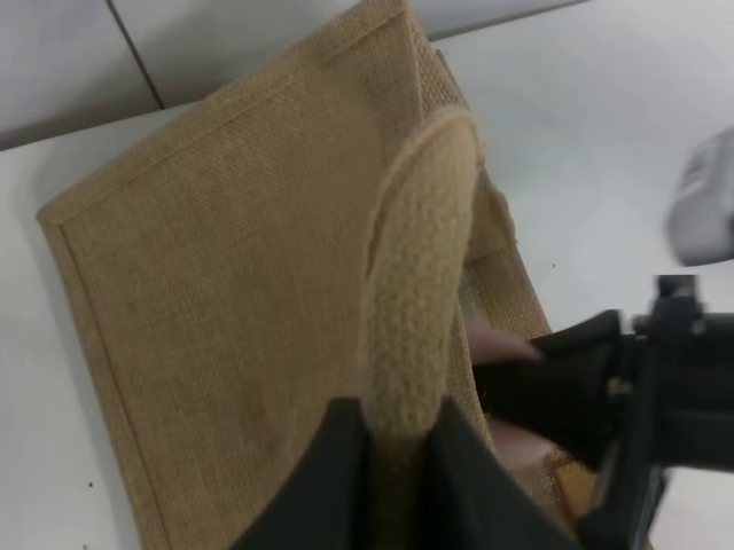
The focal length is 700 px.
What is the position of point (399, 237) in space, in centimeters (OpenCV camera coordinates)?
(0.5, -0.5, 9.8)

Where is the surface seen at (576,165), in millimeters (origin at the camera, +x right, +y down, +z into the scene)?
(142, -71, 475)

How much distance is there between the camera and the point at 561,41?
1.619 feet

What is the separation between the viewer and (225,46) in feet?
1.418

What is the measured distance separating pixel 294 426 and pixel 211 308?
0.079 m

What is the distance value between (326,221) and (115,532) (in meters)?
0.237

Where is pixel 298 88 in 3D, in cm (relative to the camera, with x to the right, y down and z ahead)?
(-3.3, -9.0, 34.6)

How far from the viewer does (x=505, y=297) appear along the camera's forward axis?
436 mm

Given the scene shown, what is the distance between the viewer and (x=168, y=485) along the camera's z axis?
0.405 m

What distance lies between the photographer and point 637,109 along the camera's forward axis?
0.487 metres

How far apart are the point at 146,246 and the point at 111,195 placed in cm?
3.9

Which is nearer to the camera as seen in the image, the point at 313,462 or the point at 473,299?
the point at 313,462

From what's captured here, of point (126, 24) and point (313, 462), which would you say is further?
point (126, 24)

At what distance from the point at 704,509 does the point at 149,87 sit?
44.7 cm

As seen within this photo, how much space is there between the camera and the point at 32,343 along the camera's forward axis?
17.30 inches

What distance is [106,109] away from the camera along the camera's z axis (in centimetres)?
46.9

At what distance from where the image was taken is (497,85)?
0.483 m

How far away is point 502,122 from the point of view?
0.477 meters

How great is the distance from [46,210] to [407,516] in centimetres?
40.0

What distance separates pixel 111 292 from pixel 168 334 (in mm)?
48
